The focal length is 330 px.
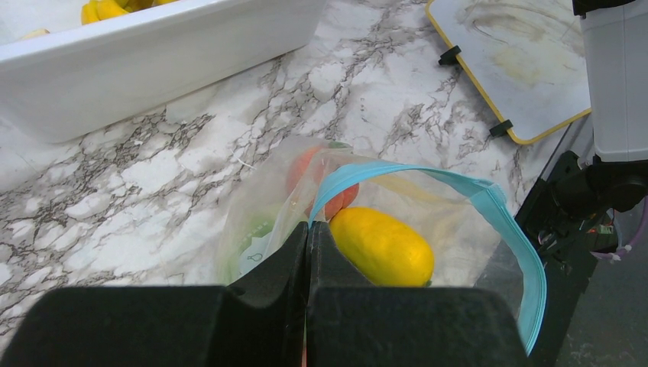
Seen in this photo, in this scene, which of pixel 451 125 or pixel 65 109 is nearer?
pixel 65 109

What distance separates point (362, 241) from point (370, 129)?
0.23 metres

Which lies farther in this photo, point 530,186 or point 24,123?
point 530,186

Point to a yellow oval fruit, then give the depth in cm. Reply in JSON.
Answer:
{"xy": [381, 244], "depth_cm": 25.6}

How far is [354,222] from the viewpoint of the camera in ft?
0.93

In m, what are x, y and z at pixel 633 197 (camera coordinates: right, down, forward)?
(0.360, 0.012, 0.385)

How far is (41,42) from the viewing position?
233 millimetres

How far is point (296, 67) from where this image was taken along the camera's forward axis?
473 millimetres

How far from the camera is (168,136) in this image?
0.38 m

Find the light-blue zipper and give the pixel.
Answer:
(496, 206)

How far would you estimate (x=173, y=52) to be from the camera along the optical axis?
0.32m

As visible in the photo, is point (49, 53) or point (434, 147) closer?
point (49, 53)

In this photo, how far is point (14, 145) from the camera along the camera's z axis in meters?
0.34

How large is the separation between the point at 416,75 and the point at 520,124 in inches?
6.80

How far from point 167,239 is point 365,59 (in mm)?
383

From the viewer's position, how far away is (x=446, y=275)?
402mm

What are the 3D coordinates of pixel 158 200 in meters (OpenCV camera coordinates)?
(-0.179, 0.014, 0.351)

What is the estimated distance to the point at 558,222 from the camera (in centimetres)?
46.8

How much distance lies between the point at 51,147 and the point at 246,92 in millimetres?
221
